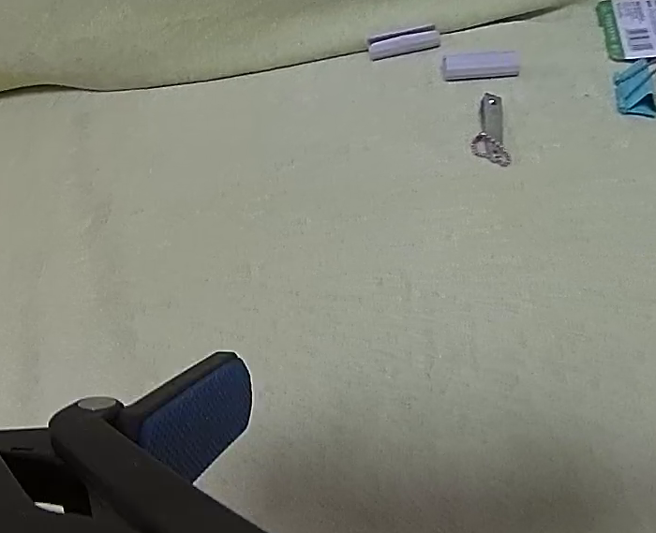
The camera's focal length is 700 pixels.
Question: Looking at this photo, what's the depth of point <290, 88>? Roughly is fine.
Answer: around 460 mm

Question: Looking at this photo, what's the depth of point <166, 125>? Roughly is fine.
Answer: around 463 mm

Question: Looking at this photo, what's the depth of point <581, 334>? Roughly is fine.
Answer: around 304 mm

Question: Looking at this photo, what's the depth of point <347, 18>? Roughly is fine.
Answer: around 466 mm

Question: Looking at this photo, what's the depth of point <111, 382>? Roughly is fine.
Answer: around 343 mm

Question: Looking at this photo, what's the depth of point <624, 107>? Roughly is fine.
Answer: around 385 mm

